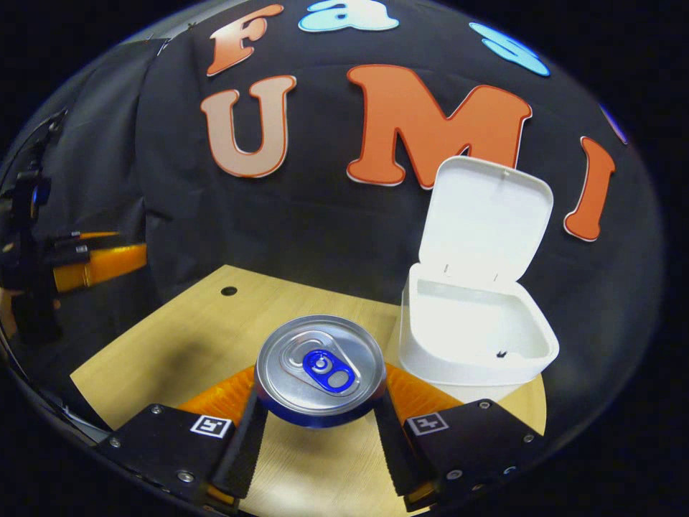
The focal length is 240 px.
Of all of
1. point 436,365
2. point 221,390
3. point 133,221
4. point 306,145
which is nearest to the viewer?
point 221,390

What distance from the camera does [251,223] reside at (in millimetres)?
629

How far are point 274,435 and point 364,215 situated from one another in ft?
1.801

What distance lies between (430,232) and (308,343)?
0.904ft

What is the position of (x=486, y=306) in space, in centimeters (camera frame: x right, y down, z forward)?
(24.8, 9.0, 33.6)

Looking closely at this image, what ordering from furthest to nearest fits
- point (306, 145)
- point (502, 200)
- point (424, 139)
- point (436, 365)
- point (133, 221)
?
point (133, 221) > point (306, 145) > point (424, 139) > point (502, 200) > point (436, 365)

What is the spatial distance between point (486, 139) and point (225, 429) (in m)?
0.536

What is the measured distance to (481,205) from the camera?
0.279 metres

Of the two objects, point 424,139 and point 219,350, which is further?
point 219,350

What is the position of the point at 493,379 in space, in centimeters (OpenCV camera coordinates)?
(16.0, 13.6, 16.8)

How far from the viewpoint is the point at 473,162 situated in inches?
9.73

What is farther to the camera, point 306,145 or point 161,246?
point 161,246

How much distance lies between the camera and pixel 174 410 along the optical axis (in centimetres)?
5.3

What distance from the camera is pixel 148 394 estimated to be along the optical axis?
0.268m

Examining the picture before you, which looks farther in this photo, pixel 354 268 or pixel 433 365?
pixel 354 268

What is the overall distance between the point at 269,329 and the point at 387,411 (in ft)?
1.696

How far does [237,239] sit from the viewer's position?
689 millimetres

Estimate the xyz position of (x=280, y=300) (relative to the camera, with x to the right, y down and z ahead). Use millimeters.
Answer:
(-188, 141, 653)

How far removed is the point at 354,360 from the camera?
0.105 meters

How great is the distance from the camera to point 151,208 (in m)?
0.542

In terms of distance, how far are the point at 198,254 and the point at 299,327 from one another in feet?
2.448

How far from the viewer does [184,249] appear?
0.644 meters

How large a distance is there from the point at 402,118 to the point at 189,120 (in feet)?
1.843
